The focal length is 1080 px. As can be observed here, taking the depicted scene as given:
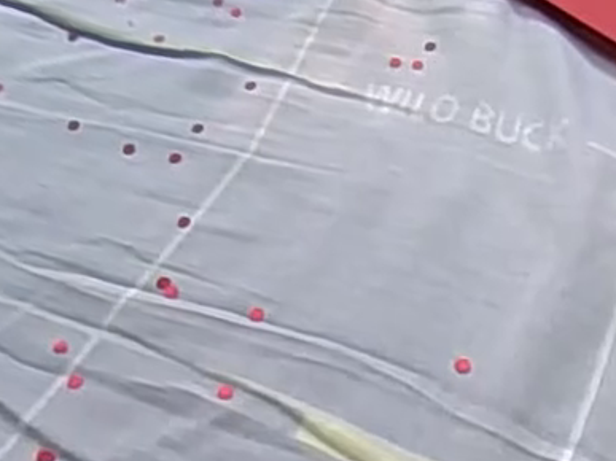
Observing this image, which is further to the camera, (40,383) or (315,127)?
(315,127)

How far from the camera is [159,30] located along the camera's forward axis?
521mm

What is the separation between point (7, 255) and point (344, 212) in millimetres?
129

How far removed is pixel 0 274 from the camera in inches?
16.32

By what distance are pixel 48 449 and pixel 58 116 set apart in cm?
17.7

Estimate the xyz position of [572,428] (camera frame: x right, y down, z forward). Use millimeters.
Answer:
(82, 61, 333)

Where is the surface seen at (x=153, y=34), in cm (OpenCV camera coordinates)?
(-7.4, -9.4, 52.0)

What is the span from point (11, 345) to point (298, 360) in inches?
4.07

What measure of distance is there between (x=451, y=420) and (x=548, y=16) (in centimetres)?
22.5

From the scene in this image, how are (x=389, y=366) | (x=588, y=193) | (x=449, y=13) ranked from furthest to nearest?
(x=449, y=13) → (x=588, y=193) → (x=389, y=366)

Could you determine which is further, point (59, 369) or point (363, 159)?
point (363, 159)

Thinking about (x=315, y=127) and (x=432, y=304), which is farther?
(x=315, y=127)

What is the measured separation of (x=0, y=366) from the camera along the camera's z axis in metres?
0.384

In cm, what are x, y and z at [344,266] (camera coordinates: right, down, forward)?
(1.3, 1.3, 39.7)

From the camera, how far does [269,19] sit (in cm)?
51.9

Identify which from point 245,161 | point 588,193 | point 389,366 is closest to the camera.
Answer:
point 389,366

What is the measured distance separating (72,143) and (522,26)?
0.680 ft

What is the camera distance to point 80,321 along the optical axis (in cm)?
39.3

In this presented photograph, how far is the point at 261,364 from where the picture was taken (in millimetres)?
367

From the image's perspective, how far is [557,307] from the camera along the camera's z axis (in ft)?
1.203

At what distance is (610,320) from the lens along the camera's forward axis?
0.361m

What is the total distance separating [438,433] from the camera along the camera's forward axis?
339 millimetres

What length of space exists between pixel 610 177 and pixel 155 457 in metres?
0.197
